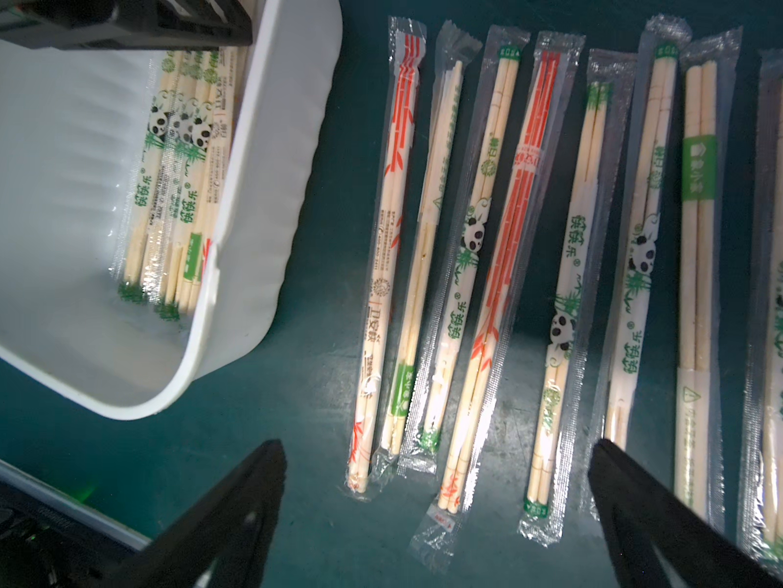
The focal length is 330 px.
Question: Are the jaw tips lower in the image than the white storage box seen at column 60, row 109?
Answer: Yes.

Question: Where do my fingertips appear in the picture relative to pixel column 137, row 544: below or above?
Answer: The fingertips appear above pixel column 137, row 544 in the picture.

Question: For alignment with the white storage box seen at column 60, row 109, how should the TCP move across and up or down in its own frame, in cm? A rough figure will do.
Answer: It's 24 cm left and 8 cm up.

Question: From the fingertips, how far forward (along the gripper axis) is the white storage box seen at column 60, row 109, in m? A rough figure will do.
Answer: 0.17 m along the approach axis.

